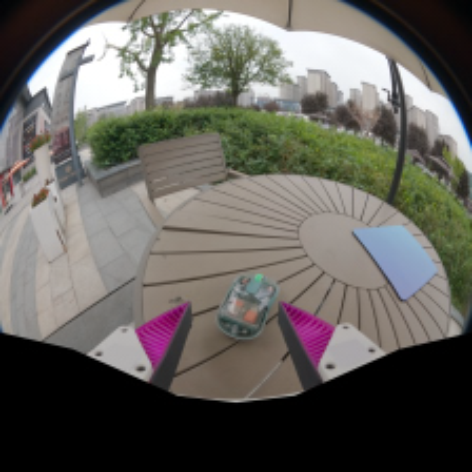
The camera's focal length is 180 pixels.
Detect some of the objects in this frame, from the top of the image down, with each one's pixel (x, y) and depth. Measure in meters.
green tree: [310, 104]; 4.652 m
brown slatted chair: [175, 165]; 0.882 m

